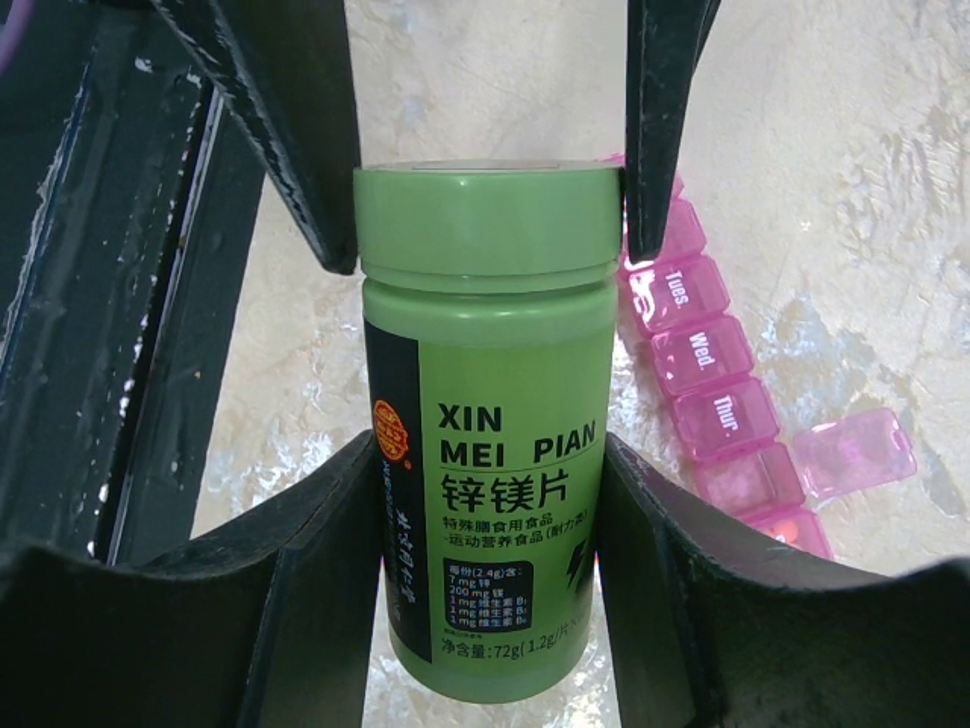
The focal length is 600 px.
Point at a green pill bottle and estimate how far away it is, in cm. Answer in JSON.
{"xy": [490, 257], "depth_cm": 9.2}
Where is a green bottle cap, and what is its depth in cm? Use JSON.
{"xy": [443, 226], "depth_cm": 9.1}
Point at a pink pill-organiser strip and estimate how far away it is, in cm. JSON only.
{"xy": [694, 345], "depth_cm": 25.1}
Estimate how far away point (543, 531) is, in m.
0.11
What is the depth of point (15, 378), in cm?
27.5
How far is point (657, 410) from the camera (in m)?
0.27
